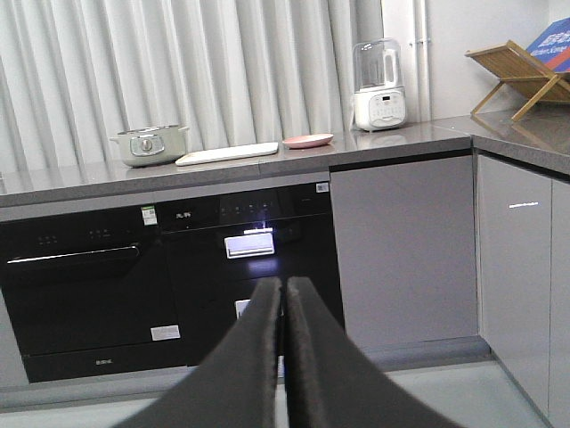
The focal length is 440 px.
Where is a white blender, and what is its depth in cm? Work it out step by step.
Position in the image: (378, 85)
Endpoints: (354, 85), (403, 85)
Apparent span = 403 - 354 = 49 px
Real span ≈ 22.3 cm
Distance = focal length × real span / apparent span = 440 × 22.3 / 49 = 200.2 cm
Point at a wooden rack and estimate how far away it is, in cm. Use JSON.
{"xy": [521, 76], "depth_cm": 169.1}
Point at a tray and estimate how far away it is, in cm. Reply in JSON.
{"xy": [228, 153], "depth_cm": 170.7}
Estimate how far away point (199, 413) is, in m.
0.060
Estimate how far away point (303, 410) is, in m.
0.071
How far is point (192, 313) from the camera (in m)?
1.595
